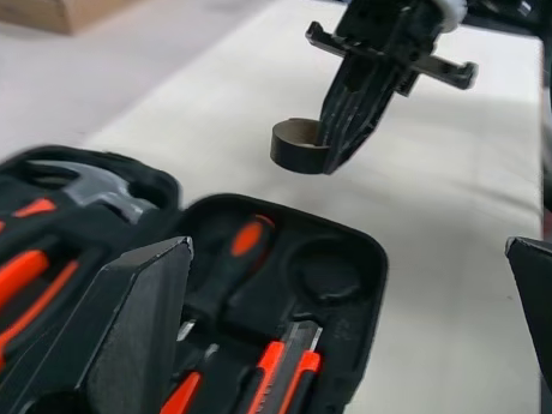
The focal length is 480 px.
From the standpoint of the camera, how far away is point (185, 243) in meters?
0.102

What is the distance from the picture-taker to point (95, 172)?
34.3cm

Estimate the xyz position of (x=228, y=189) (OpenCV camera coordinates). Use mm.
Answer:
(-35, -13, 367)

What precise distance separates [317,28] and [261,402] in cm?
21.8

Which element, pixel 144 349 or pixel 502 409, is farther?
pixel 502 409

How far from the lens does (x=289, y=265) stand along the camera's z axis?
28.3cm

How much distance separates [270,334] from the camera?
0.808ft

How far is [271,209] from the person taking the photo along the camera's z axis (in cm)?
31.2

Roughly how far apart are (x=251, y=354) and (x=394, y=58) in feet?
0.579

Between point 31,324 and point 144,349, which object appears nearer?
point 144,349

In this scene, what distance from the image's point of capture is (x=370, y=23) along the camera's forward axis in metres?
0.264

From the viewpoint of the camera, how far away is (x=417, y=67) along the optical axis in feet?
0.882

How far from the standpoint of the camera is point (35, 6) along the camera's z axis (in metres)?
0.590

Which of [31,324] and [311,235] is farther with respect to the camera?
[311,235]

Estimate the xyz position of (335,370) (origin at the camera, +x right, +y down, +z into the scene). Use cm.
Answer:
(2.9, 8.0, 22.7)

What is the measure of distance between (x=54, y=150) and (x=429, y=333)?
285 millimetres

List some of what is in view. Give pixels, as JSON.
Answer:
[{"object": "tape ring", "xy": [293, 144]}]

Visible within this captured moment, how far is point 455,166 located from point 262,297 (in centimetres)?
22.7
